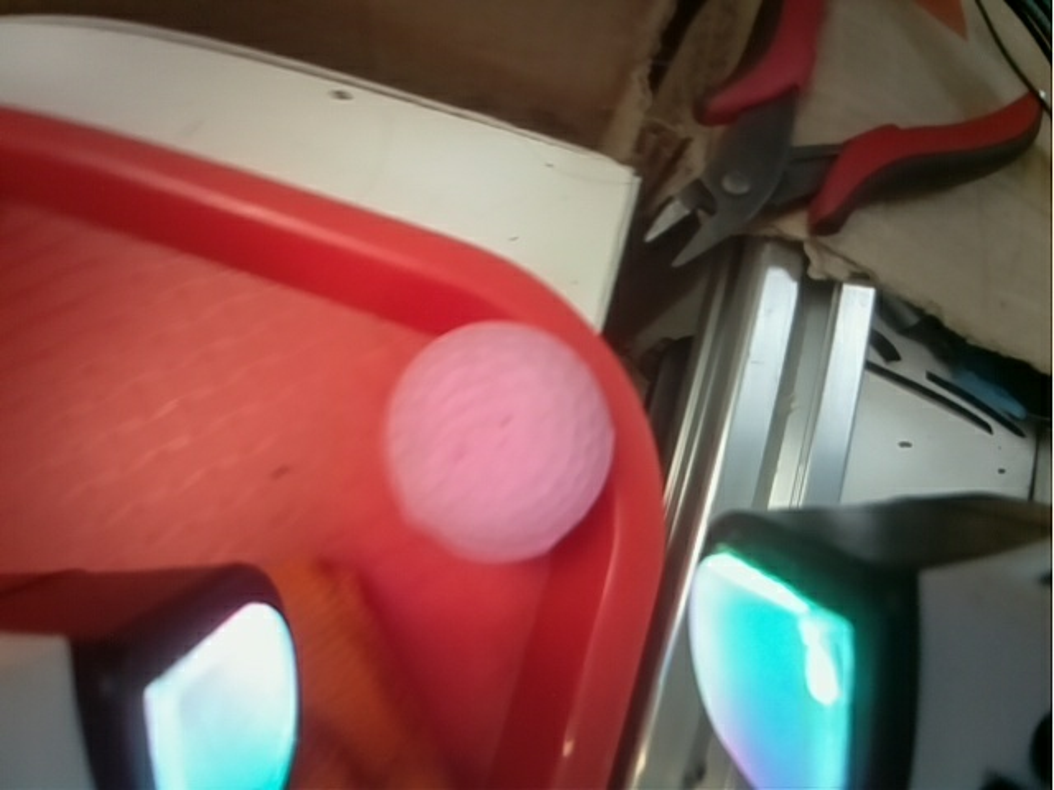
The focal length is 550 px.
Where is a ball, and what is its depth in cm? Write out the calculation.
Position in the image: (501, 441)
Edge pixels: (428, 533), (567, 344)
Apparent size = √((567 − 428)² + (533 − 344)²) = 235 px
True size ≈ 4.0 cm
Depth = focal length × true size / apparent size = 550 × 4.0 / 235 = 9.4 cm
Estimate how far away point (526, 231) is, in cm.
13.2
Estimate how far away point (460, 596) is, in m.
0.111
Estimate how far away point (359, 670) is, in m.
0.095
